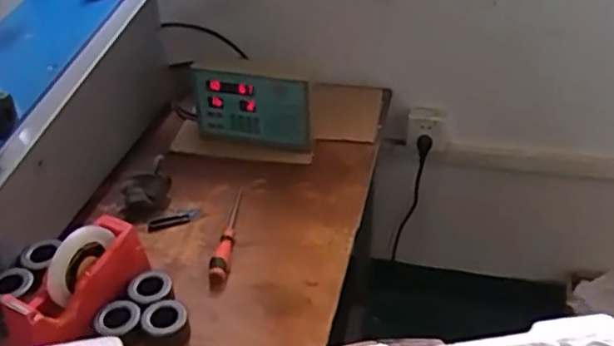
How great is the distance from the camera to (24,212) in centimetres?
102.7

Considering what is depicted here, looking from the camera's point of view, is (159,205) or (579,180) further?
(579,180)

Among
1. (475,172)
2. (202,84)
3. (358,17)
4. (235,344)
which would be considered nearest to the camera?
(235,344)

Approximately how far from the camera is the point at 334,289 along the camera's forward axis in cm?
89.6

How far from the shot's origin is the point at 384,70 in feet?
4.462

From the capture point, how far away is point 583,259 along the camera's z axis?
1.530 metres

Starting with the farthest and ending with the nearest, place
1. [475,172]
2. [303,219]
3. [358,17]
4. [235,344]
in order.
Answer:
[475,172] → [358,17] → [303,219] → [235,344]

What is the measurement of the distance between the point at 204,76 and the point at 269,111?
13.7cm

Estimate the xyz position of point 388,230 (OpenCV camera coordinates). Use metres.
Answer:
(0.205, 0.146, 1.587)

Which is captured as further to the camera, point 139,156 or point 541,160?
point 541,160

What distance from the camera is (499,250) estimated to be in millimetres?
1617

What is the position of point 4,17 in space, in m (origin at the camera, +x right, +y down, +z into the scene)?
(-0.514, -0.265, 1.066)

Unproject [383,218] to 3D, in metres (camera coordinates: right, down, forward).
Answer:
(0.190, 0.113, 1.565)

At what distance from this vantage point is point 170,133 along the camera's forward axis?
4.153 feet

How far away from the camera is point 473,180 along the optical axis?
1.462m

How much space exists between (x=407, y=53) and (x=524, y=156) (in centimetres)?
34.4

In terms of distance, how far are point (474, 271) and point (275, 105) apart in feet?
2.790

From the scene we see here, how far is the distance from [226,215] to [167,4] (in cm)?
65.8

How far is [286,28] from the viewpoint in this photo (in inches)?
55.44

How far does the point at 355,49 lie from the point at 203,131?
391 millimetres

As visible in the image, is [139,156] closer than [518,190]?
Yes

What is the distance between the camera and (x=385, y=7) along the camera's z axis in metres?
1.245

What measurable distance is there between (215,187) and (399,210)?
0.585 meters
